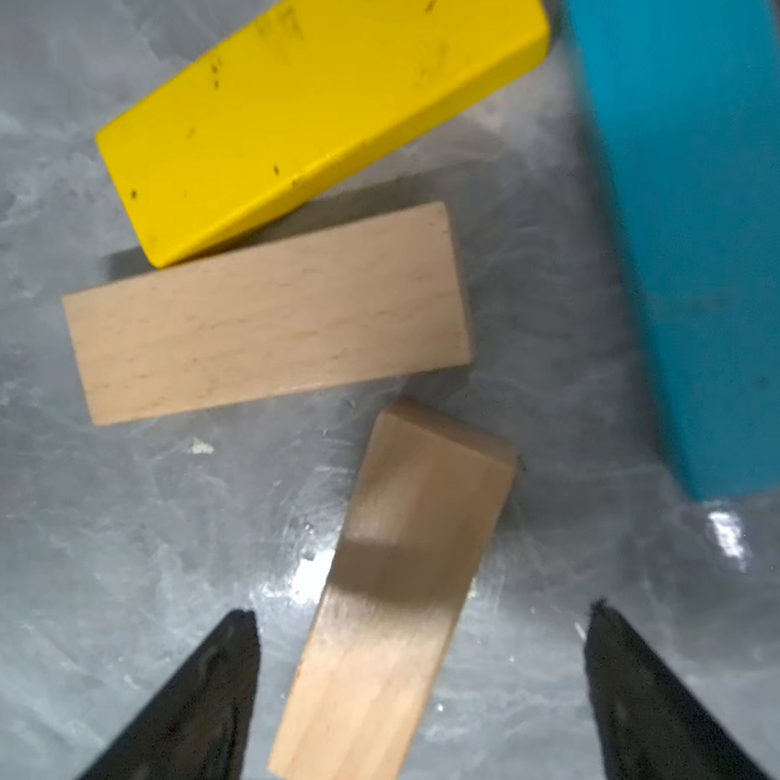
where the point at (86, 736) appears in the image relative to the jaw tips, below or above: Below.
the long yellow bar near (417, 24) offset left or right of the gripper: 0.2 centimeters right.
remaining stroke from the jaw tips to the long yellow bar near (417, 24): 4.4 centimeters.
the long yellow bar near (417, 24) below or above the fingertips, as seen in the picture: Above.
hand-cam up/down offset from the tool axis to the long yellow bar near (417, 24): 9.8 centimeters up.
